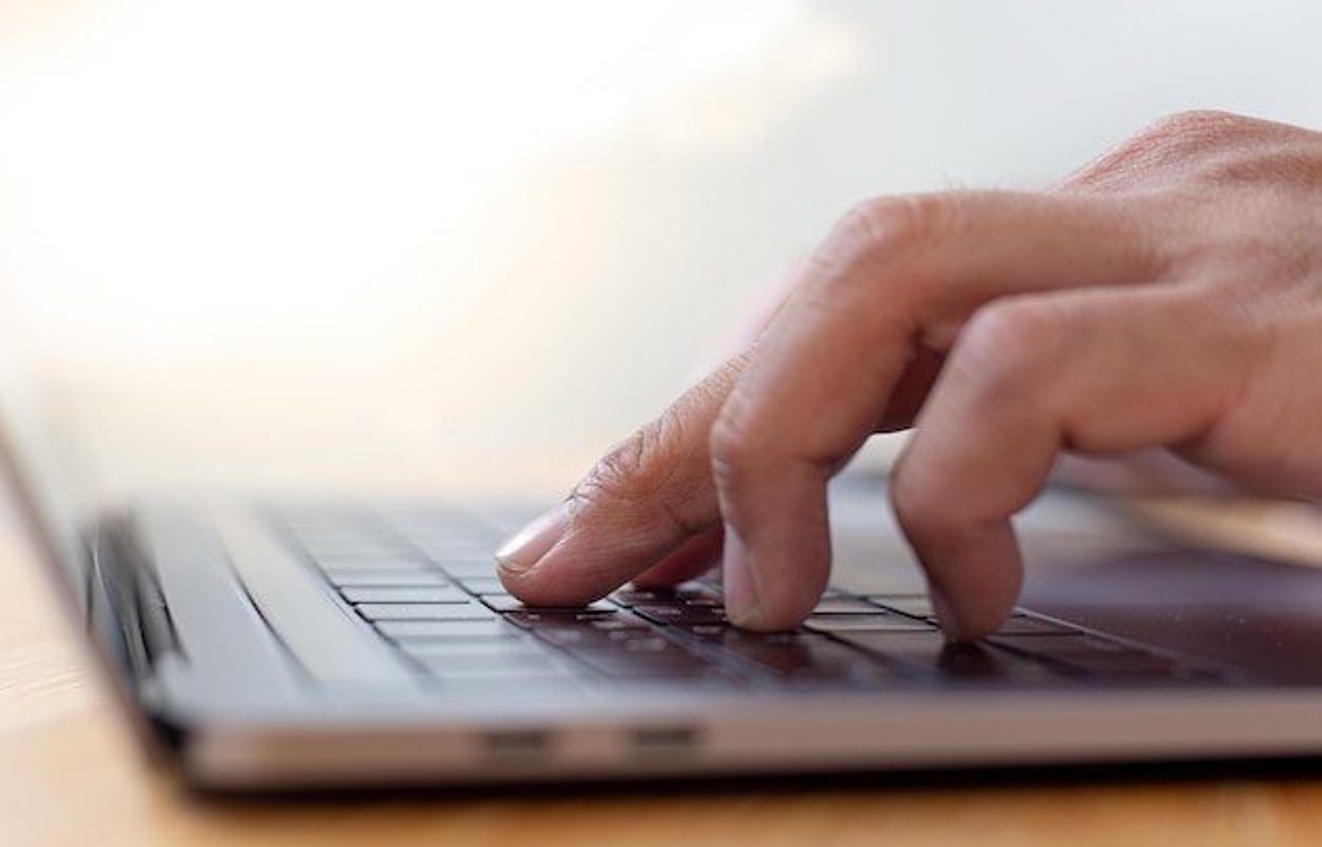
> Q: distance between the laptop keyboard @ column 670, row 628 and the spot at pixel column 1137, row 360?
approximately 74 millimetres
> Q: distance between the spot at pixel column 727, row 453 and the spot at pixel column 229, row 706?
approximately 96 millimetres
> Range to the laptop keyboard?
approximately 345 millimetres
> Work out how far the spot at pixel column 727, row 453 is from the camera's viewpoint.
approximately 344 millimetres
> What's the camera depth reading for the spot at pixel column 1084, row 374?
approximately 323 millimetres
